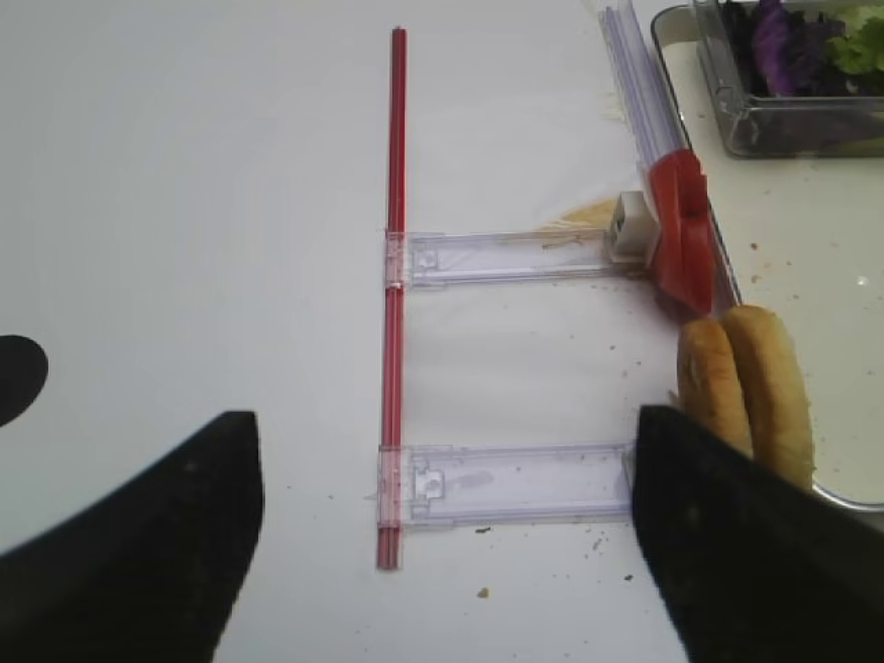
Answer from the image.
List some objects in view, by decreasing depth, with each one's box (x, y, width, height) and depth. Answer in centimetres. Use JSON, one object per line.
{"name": "purple cabbage", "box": [753, 0, 44, 97], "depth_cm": 44.0}
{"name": "clear plastic container", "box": [692, 0, 192, 157], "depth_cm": 41.7}
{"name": "clear plastic guide frame", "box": [385, 229, 260, 60], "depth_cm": 40.7}
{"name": "white tray", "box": [652, 7, 232, 503], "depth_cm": 40.1}
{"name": "black round object", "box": [0, 336, 48, 89], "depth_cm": 38.1}
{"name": "red plastic clip", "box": [648, 149, 66, 166], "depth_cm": 34.3}
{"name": "clear plastic guide frame", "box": [378, 445, 253, 83], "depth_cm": 33.1}
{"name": "red rod", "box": [377, 28, 30, 542], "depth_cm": 31.9}

